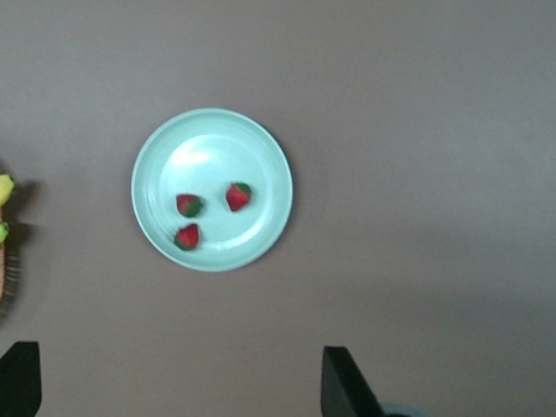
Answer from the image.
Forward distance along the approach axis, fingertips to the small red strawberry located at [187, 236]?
~16.9 inches
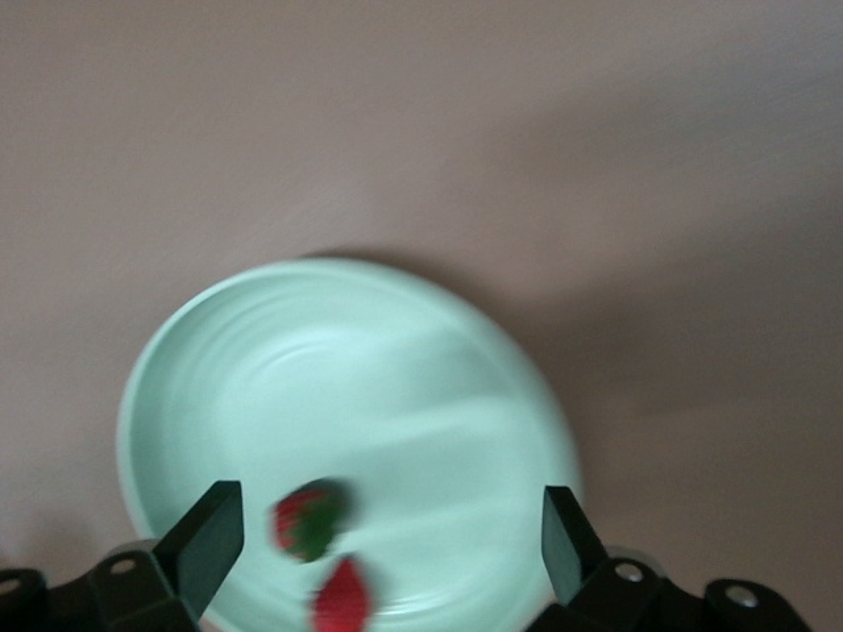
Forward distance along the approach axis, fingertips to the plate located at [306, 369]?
~2.5 inches
